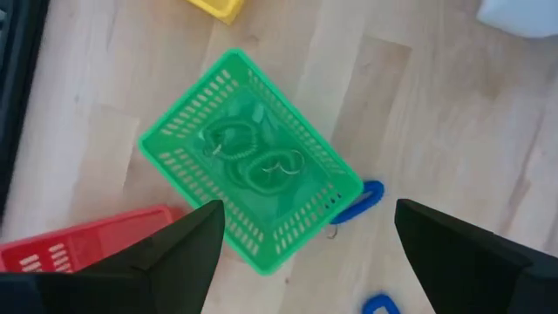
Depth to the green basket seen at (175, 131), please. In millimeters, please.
248

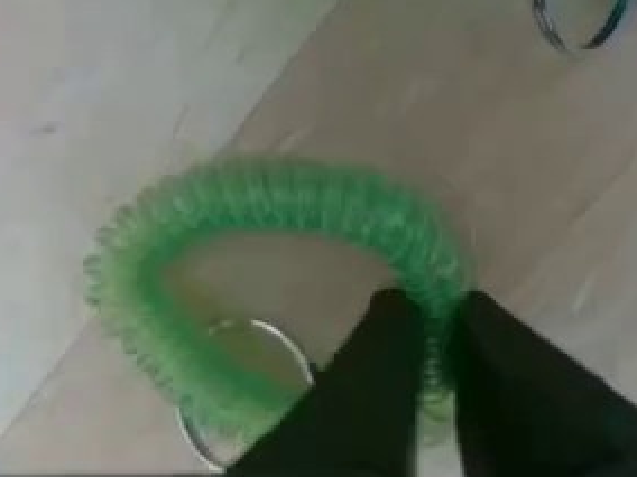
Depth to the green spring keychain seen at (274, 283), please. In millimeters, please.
106

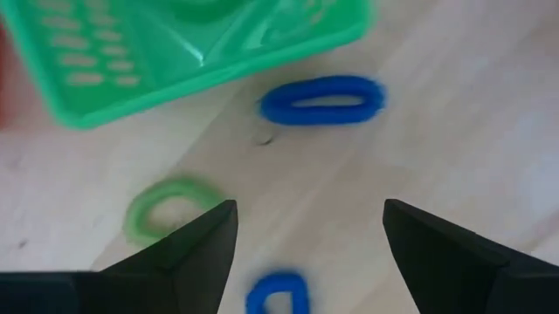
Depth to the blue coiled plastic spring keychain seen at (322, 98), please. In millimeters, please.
149

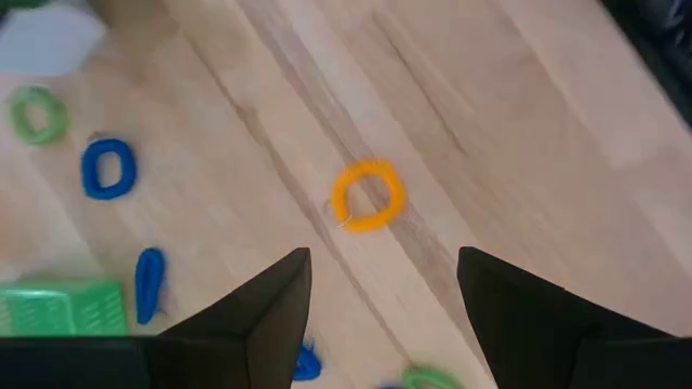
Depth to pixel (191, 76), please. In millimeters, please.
274

